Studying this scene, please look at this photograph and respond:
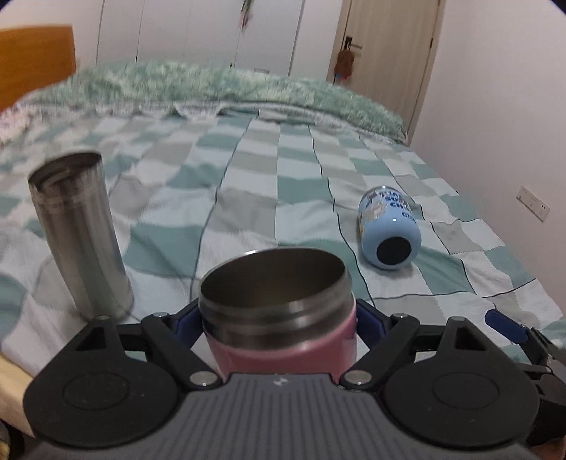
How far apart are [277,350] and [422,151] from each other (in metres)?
2.484

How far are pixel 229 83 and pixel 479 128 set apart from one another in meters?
1.697

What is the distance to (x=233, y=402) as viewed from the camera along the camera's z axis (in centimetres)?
5.4

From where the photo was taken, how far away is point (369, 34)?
160.7 centimetres

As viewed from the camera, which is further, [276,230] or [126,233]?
[276,230]

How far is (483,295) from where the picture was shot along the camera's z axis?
317 millimetres

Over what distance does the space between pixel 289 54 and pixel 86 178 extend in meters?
2.121

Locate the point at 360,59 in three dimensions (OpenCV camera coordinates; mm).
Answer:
(642, -1454, 1754)

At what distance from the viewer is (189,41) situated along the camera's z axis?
158.1 centimetres

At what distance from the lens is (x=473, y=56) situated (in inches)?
49.73

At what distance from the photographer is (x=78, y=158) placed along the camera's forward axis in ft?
0.500

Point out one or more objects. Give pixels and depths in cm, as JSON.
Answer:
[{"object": "checked bedspread", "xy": [247, 184], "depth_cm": 45.8}, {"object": "light blue cup", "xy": [387, 228], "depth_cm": 30.5}, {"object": "tall steel tumbler", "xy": [76, 233], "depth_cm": 14.5}, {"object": "pink cup", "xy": [283, 348], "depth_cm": 9.7}]

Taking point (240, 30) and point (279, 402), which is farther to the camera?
point (240, 30)

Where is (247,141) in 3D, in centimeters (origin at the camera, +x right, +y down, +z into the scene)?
(-9.1, -24.3, 64.4)

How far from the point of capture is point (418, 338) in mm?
85

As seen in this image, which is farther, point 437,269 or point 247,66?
point 247,66

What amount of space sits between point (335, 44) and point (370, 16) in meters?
0.434

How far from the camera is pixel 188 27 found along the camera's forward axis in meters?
1.503
